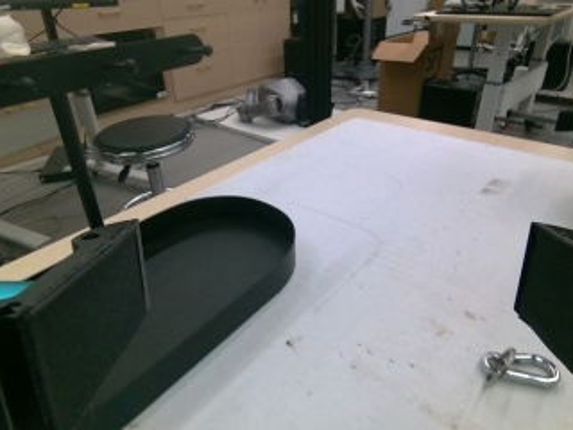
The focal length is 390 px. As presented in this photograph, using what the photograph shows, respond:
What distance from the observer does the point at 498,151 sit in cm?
57.7

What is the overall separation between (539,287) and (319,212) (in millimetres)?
363

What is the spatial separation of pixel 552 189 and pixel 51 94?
53.8 cm

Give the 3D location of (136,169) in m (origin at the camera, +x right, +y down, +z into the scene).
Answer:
(-0.774, -0.236, 2.021)

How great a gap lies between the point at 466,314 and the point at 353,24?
3748 millimetres

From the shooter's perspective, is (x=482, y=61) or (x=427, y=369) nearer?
(x=427, y=369)

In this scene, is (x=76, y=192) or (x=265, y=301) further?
(x=76, y=192)

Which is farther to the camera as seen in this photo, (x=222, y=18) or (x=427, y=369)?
(x=222, y=18)

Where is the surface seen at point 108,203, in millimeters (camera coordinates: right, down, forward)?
(-829, -54, 1816)

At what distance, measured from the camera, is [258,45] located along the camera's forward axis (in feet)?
10.827

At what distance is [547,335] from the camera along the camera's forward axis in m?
0.084

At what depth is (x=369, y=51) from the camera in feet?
11.863

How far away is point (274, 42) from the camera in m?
3.414

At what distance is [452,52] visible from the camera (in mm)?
2410

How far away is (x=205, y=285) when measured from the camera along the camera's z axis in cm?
34.9

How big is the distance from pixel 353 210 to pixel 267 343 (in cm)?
20.9

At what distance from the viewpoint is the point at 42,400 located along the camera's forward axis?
0.056 metres

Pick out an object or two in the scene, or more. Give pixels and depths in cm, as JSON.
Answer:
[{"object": "small metal shackle", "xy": [520, 366], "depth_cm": 26.5}, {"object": "tray", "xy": [217, 260], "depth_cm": 37.8}]
